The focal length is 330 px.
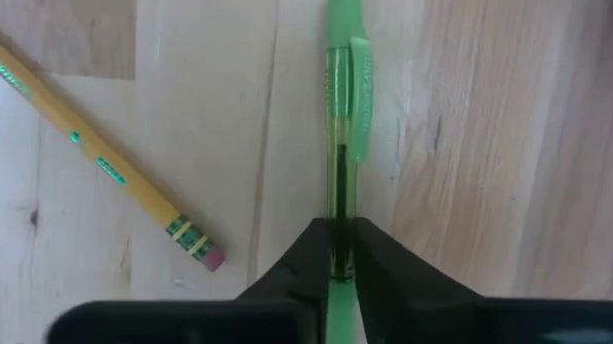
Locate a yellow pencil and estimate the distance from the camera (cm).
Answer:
[107, 160], 10.0 cm

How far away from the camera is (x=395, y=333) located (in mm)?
64

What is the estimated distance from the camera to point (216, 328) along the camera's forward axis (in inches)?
1.38

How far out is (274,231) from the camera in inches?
4.06

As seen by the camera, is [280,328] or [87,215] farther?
[87,215]

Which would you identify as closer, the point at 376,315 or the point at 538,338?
the point at 538,338

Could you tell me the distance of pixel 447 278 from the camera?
66 mm

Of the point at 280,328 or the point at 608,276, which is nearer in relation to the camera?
the point at 280,328

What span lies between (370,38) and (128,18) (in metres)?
0.07

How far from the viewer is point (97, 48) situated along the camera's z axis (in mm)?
96

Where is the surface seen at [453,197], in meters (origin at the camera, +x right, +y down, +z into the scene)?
(0.045, 0.008, 0.102)

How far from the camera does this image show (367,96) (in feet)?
0.30

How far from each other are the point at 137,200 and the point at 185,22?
0.06 m

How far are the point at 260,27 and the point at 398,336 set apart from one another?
85mm

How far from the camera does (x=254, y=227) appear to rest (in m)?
0.10

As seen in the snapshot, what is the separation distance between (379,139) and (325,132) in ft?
0.05

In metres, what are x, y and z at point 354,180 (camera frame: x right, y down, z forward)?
(0.014, 0.003, 0.098)

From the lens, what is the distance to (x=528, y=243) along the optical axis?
0.10 meters
